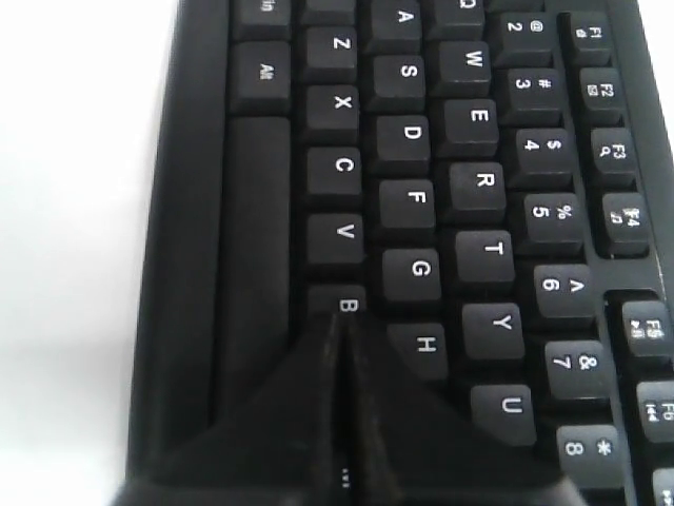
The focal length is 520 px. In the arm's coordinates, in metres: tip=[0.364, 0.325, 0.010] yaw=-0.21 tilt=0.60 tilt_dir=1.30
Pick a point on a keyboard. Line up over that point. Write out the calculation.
Keyboard: at (443, 168)
Going straight down, the gripper lands at: (341, 376)
Gap right in the image ≈ 0.027 m
Gap up in the image ≈ 0.055 m
Image right, in the arm's axes = (cos(yaw), sin(yaw)) = (cos(-0.21), sin(-0.21)) = (0.978, -0.208)
Image up, in the arm's axes = (-sin(yaw), cos(yaw)) = (0.208, 0.978)
Move = gap right * image right + gap up * image up = 0.027 * (0.978, -0.208) + 0.055 * (0.208, 0.978) = (0.038, 0.048) m
Goal = tip + move = (0.364, 0.325) + (0.038, 0.048) = (0.402, 0.373) m
Distance to move = sqrt(0.038^2 + 0.048^2) = 0.061 m
Lined up to begin with (within 0.02 m)? 0.061 >= 0.02, so no
